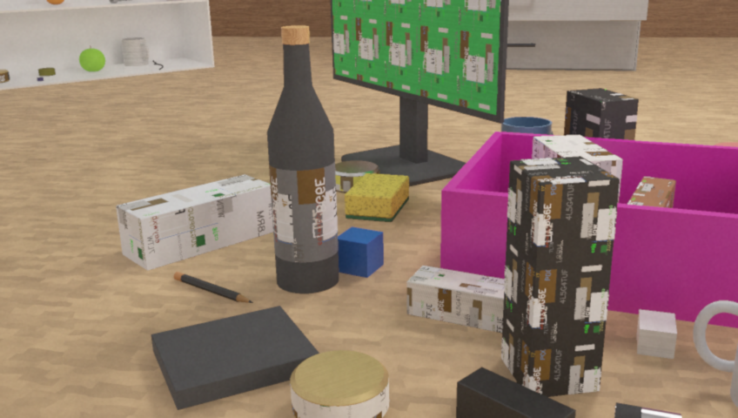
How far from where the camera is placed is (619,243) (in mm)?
789

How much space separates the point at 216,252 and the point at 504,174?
17.15 inches

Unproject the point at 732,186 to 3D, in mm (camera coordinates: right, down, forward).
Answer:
(489, -30, 1002)

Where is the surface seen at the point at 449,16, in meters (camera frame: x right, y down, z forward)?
(0.127, -0.304, 1.175)

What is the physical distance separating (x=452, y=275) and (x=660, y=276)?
219mm

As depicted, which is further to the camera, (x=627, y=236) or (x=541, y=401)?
(x=627, y=236)

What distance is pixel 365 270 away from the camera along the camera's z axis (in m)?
0.91

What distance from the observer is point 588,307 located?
638mm

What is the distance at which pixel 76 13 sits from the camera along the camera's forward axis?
256.2 centimetres

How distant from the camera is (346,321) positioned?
0.80 meters

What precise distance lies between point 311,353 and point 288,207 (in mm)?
198

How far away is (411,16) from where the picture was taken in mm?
1263

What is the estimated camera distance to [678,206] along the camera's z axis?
1035 millimetres

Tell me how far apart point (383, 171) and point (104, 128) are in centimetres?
77.0

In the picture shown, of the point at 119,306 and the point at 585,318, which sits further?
the point at 119,306

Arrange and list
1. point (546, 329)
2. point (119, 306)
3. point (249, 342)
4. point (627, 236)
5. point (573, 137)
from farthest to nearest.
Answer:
point (573, 137) > point (119, 306) > point (627, 236) > point (249, 342) > point (546, 329)

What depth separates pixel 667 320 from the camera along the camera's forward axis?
0.73 m

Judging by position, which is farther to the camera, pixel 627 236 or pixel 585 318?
pixel 627 236

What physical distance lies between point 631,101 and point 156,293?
703 millimetres

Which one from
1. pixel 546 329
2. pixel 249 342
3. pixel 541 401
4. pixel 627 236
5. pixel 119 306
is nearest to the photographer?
pixel 541 401

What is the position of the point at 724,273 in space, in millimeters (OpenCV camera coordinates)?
(363, 65, 760)

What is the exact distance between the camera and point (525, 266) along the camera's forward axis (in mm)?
641

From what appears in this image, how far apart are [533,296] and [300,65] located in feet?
1.19
